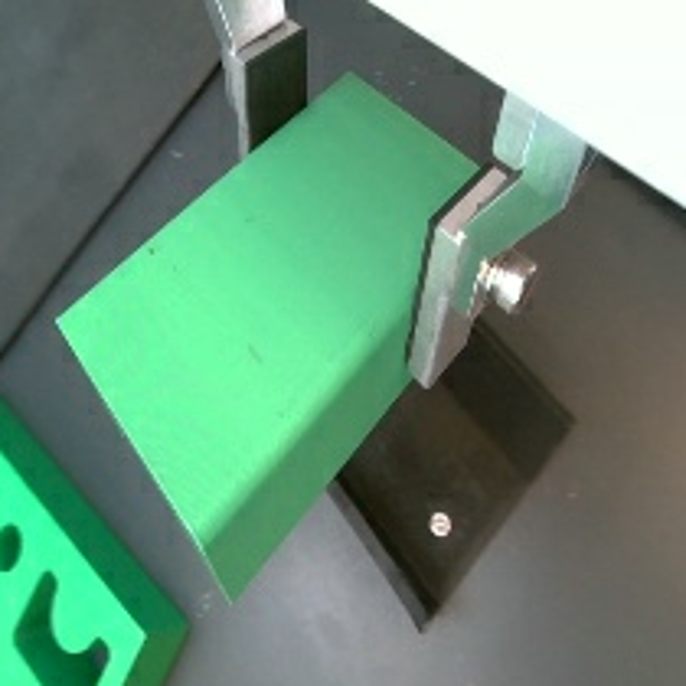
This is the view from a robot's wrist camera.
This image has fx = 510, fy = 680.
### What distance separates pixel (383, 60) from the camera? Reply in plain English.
Looking through the camera, pixel (383, 60) is about 38 cm away.

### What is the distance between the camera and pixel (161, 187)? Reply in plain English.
Measured from the camera, pixel (161, 187) is 40 cm away.

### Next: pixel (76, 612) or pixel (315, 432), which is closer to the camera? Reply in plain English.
When pixel (76, 612) and pixel (315, 432) are compared by distance to the camera, the closer is pixel (315, 432).

